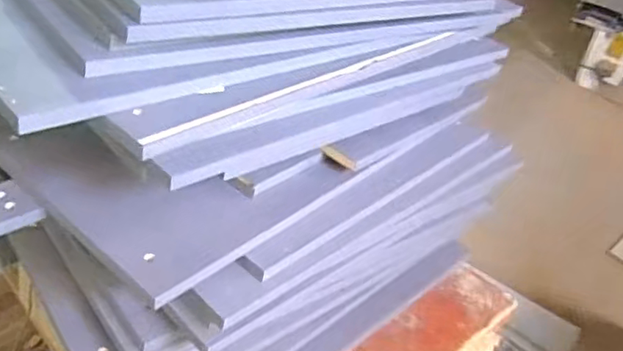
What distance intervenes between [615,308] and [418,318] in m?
1.513

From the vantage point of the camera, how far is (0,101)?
0.484 m

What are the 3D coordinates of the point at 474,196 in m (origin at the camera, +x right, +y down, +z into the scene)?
(0.285, 0.036, 1.038)

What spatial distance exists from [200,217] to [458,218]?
1.547 feet

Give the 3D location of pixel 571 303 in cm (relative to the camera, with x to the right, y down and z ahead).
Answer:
(98.1, 48.4, 227.7)

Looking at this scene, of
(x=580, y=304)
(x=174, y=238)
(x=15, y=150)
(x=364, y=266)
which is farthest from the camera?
(x=580, y=304)

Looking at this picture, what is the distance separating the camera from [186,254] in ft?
2.646

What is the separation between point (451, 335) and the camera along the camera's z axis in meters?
0.988

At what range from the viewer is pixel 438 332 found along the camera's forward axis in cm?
99.1

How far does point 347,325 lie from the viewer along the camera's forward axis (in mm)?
909

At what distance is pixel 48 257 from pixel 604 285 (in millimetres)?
2127

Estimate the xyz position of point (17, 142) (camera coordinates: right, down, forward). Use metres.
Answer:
(-0.382, -0.043, 0.725)

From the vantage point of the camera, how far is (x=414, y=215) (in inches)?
36.74

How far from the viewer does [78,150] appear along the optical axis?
739 mm

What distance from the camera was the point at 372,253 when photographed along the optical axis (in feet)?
2.924

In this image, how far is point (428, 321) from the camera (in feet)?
3.290

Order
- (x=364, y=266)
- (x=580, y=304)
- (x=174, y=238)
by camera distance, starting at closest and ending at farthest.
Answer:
1. (x=174, y=238)
2. (x=364, y=266)
3. (x=580, y=304)

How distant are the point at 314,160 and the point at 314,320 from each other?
231 millimetres

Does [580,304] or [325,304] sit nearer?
[325,304]

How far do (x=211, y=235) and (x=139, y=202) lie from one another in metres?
0.110

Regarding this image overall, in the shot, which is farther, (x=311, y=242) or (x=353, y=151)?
(x=353, y=151)

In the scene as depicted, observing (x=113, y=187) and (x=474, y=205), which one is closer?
(x=113, y=187)

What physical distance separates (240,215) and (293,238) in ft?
0.479
